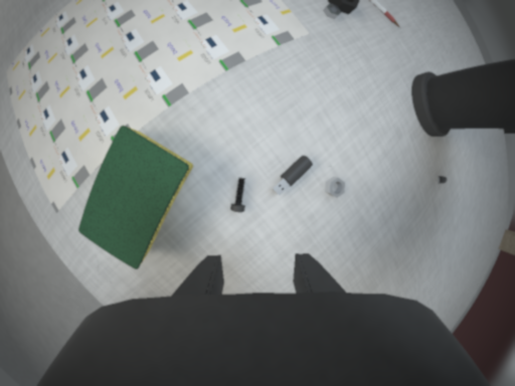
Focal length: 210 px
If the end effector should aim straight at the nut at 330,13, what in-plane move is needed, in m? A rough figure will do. Roughly 0.08 m right and 0.19 m up.
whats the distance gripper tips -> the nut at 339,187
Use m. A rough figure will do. Close to 0.13 m.
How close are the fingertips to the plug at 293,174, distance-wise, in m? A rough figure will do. 0.09 m away.
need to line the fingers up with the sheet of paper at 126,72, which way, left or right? Left, I think.
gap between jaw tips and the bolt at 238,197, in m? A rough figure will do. Something like 0.08 m.
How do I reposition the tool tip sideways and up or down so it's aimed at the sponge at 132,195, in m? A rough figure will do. Slide 0.08 m left and 0.02 m up.
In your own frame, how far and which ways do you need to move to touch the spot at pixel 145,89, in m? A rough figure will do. That's 0.09 m left, 0.10 m up and 0.08 m forward.
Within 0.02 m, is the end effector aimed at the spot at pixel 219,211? nope
